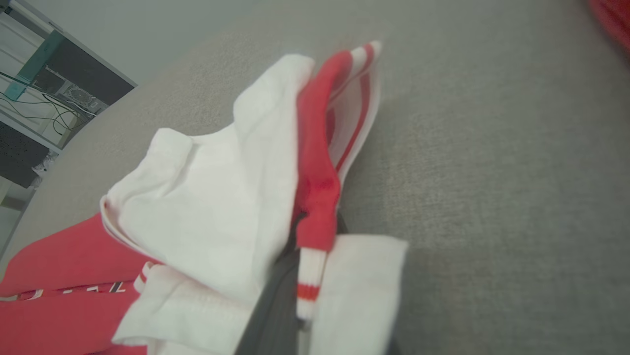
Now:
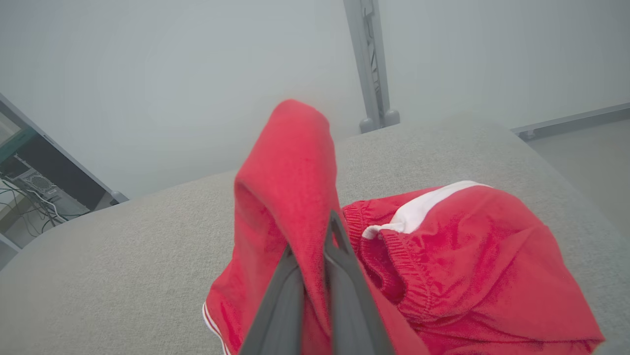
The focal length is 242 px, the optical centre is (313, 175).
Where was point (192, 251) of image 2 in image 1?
[228, 101]
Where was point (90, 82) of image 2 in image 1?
out of view
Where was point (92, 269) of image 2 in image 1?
[115, 153]
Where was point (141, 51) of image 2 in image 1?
out of view
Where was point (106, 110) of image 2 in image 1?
out of view
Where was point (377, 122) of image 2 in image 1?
out of view
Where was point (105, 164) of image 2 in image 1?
[127, 55]
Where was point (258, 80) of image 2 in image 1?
out of view
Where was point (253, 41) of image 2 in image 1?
out of view
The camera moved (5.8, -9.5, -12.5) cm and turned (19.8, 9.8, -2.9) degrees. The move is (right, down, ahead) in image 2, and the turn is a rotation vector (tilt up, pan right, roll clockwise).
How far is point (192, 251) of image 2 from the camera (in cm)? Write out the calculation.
Match in image 1: (228, 101)
Lens distortion: small
With the camera's turn undone = (228, 101) rotated by (-19.8, -9.8, 2.9) degrees = (185, 179)
Disparity in y = 179 - 251 = -72 px
Pixels from centre = 179 - 175 = 4 px
Depth = (focal length × move down - pixels from centre × move ahead) / disparity = (242 × (-9.5) - 4 × (-12.5)) / (-72) = (-2299 - (-50)) / (-72) = -2249 / (-72) = 31.2 cm
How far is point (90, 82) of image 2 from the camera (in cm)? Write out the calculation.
Match in image 1: out of view, so can't triangulate
Estimated depth ≈ 56.5 cm
